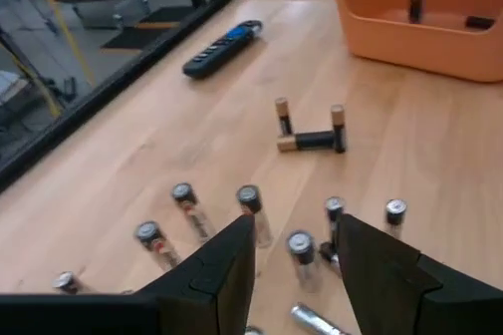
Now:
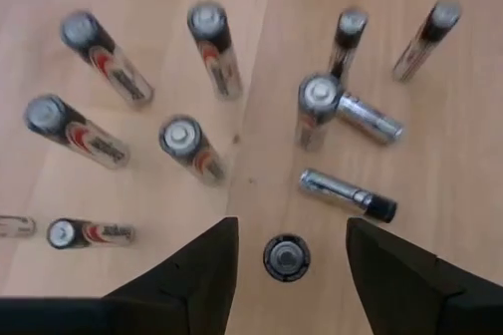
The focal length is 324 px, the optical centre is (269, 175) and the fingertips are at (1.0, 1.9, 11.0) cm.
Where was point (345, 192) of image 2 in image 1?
[323, 328]
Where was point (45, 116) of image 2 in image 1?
[146, 231]
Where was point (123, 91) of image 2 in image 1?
[195, 230]
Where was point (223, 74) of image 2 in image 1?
[256, 227]
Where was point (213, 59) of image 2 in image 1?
[249, 216]
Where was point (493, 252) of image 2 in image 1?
out of view
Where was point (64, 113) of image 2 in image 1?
[155, 231]
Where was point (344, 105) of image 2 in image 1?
[336, 262]
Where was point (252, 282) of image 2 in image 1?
out of view
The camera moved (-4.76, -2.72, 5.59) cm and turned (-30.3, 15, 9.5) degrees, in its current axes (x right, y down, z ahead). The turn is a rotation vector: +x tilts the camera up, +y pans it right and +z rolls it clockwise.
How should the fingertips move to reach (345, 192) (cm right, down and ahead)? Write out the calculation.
Same point in image 1: (323, 328)
Lens distortion: small
With the camera's turn undone = (323, 328) rotated by (30.3, -15, -9.5) degrees = (243, 143)
Shift in x = 243 − 345 = -102 px
Pixels from centre = 243 − 269 = -26 px
Depth = (focal length × move right − pixels from centre × move ahead) / shift = (324 × (-4.76) − (-26) × 5.59) / (-102) = (-1542.24 − (-145.34)) / (-102) = -1396.9 / (-102) = 13.7 cm
Right of the camera = (x − centre x) × depth / focal length = (345 − 269) × 13.7 / 324 = 3.2 cm
Down from the camera = (y − centre y) × depth / focal length = (192 − 175) × 13.7 / 324 = 0.7 cm
From the fingertips = (right, down, depth) − fingertips = (3.2, 0.7, 13.7) − (1.0, 1.9, 11.0) = (2.2, -1.2, 2.7) cm
If I closed now, would that point be between the fingertips? no
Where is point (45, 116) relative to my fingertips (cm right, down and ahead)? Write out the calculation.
Same point in image 1: (146, 231)
Lens distortion: small
With the camera's turn undone = (146, 231) rotated by (30.3, -15, -9.5) degrees = (25, 81)
Shift in y = 81 − 116 = -35 px
Pixels from centre = 81 − 175 = -94 px
Depth = (focal length × move down − pixels from centre × move ahead) / shift = (324 × (-2.72) − (-94) × 5.59) / (-35) = (-881.28 − (-525.46)) / (-35) = -355.82 / (-35) = 10.2 cm
Right of the camera = (x − centre x) × depth / focal length = (45 − 269) × 10.2 / 324 = -7.1 cm
Down from the camera = (y − centre y) × depth / focal length = (116 − 175) × 10.2 / 324 = -1.9 cm
From the fingertips = (right, down, depth) − fingertips = (-7.1, -1.9, 10.2) − (1.0, 1.9, 11.0) = (-8.1, -3.8, -0.8) cm
If I closed now, would that point be between the fingertips? no
